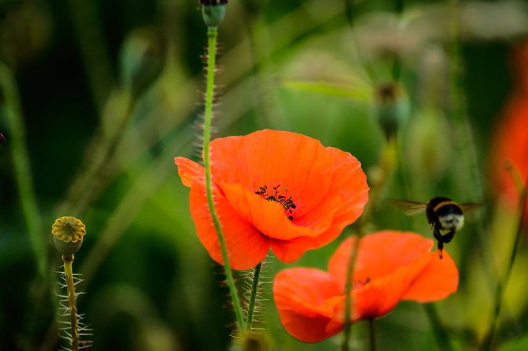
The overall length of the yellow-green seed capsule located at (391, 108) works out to 0.018 m.
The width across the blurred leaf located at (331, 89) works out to 0.005 m.
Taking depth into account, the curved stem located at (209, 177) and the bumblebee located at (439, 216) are 0.090 m apart.
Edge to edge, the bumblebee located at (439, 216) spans 0.027 m.
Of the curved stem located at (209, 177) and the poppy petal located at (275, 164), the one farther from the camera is the poppy petal.
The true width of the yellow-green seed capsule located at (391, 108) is 0.012 m.
